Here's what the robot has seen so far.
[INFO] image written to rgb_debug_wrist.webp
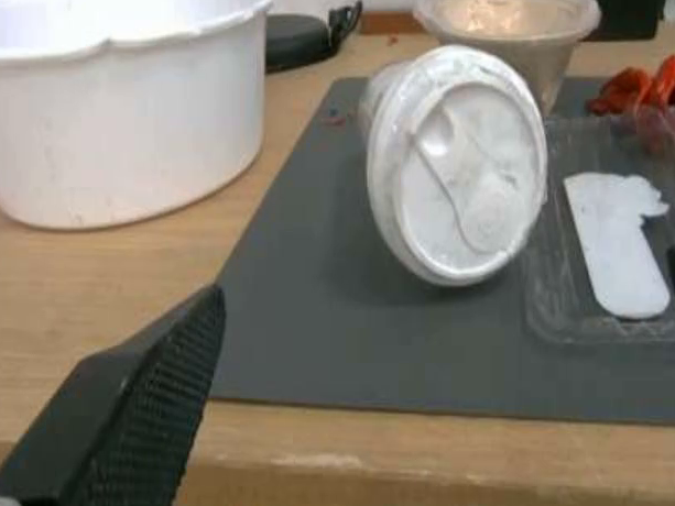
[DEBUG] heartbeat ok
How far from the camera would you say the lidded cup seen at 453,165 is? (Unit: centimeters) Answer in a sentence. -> The z-distance from the camera to the lidded cup seen at 453,165 is 23.7 centimeters.
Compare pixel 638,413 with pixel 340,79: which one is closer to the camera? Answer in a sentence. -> Of pixel 638,413 and pixel 340,79, the lower depth value goes to pixel 638,413.
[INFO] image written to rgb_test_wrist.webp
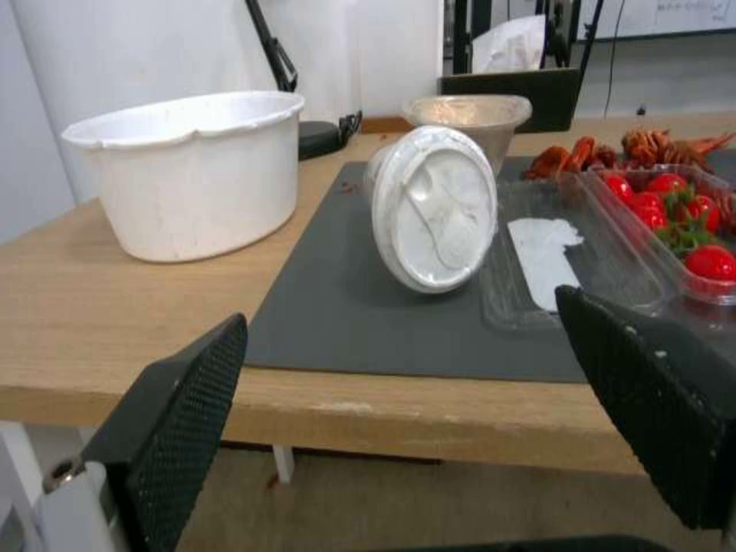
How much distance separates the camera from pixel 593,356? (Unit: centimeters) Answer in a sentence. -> Pixel 593,356 lies at roughly 9.7 centimeters from the camera.
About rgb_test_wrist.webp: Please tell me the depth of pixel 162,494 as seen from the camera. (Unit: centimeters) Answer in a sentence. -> The z-distance from the camera to pixel 162,494 is 7.4 centimeters.
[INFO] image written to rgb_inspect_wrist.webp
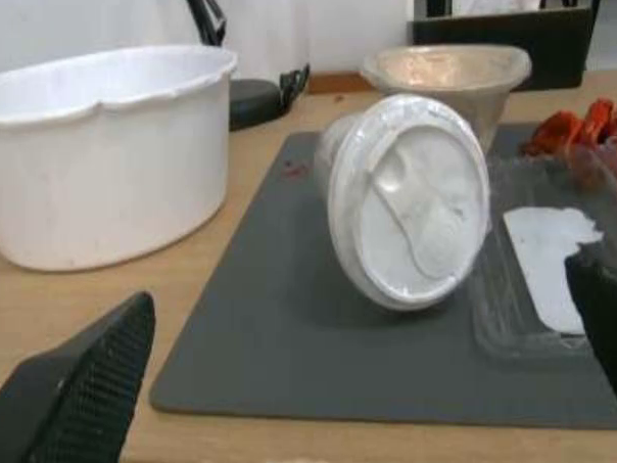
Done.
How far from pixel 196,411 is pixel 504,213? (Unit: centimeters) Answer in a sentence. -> The vector from pixel 504,213 to pixel 196,411 has a length of 23.8 centimeters.
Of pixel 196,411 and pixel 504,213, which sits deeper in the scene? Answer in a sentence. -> Between pixel 196,411 and pixel 504,213, the one lying at greater depth is pixel 504,213.
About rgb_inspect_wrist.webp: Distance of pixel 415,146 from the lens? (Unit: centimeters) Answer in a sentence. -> The distance between the lens and pixel 415,146 is 24.9 centimeters.
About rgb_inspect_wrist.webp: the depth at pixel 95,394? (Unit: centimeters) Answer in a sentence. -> Looking through the camera, pixel 95,394 is about 8.8 centimeters away.
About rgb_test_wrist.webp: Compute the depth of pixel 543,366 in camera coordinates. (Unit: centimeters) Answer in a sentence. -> The picture puts pixel 543,366 at a depth of 20.7 centimeters.
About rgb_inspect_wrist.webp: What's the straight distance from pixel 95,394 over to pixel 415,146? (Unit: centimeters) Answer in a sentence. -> The estimated distance from pixel 415,146 to pixel 95,394 is 19.2 centimeters.
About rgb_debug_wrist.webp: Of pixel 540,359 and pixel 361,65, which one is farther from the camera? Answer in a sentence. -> Of pixel 361,65 and pixel 540,359, the more remote from the camera is pixel 361,65.
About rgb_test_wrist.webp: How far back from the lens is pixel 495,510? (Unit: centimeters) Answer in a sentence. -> The distance between the lens and pixel 495,510 is 97.3 centimeters.
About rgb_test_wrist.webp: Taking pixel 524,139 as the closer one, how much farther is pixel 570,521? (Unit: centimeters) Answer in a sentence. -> Pixel 570,521 is more remote from the camera than pixel 524,139 by 31.4 centimeters.
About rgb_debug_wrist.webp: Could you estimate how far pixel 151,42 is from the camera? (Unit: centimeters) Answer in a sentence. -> The range from the camera to pixel 151,42 is 30.7 centimeters.
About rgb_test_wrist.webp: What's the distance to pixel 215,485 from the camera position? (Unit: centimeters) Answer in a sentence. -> The picture puts pixel 215,485 at a depth of 109.1 centimeters.
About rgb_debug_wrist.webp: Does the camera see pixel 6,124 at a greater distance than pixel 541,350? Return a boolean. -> True
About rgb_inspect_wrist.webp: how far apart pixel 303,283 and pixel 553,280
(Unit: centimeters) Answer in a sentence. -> The straight-line distance between pixel 303,283 and pixel 553,280 is 14.6 centimeters.
